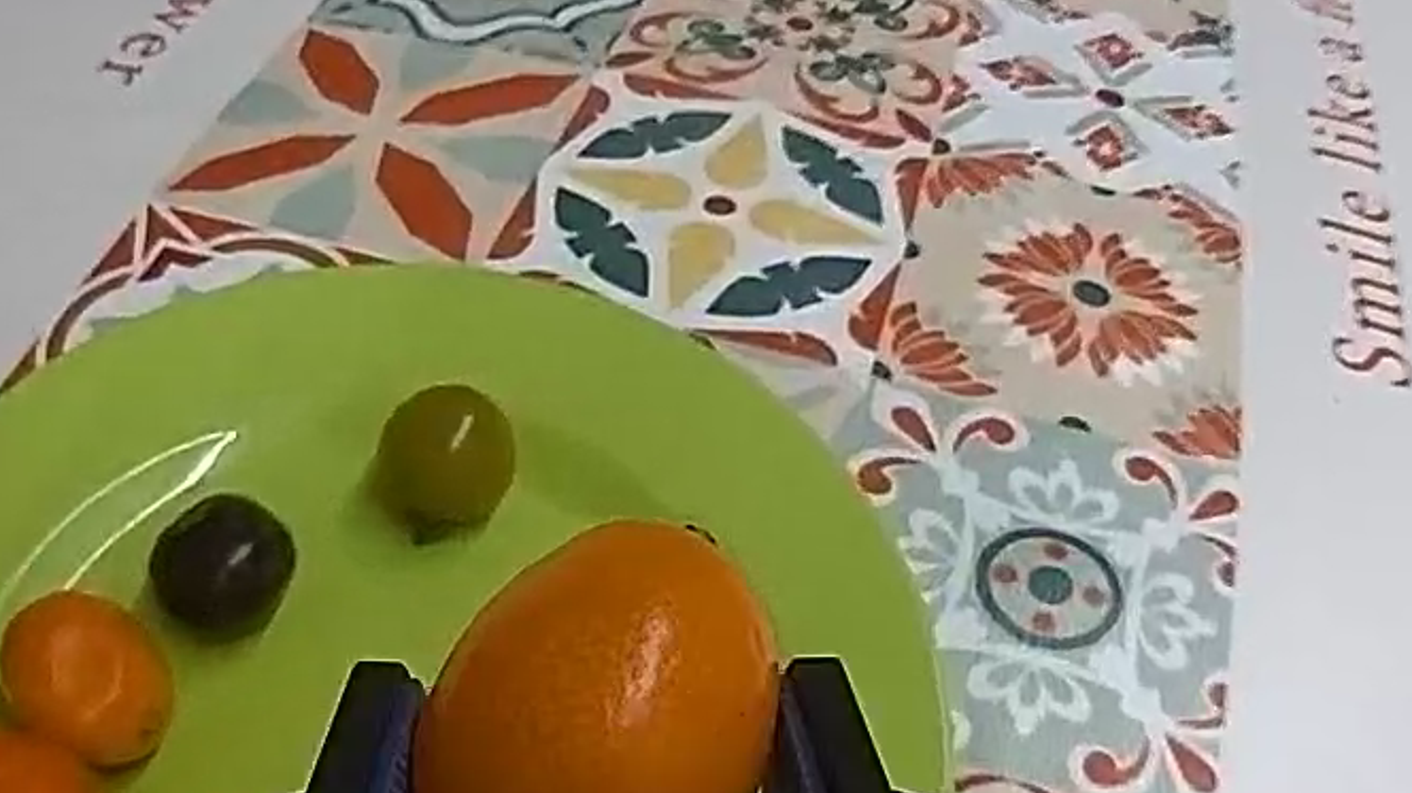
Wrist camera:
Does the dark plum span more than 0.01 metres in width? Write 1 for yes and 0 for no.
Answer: 1
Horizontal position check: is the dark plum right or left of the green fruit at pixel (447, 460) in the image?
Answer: left
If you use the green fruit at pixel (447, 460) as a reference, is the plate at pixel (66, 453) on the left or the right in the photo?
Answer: left
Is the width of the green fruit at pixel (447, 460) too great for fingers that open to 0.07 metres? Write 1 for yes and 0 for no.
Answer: 0
